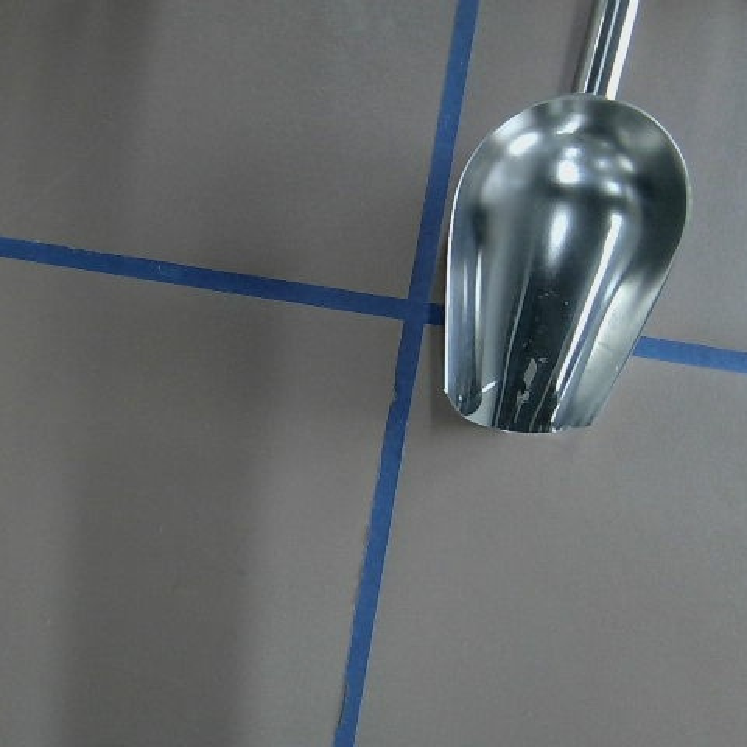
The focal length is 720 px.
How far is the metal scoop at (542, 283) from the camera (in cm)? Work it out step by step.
Real size: about 18.7 cm
Opposite edges: (490, 426), (626, 55)
Apparent size = sqrt((626 - 490)^2 + (426 - 55)^2) = 395 px
Depth = focal length * real size / apparent size = 720 * 18.7 / 395 = 34.1 cm
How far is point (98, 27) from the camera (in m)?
0.355
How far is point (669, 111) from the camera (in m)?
0.339
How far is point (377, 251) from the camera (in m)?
0.348
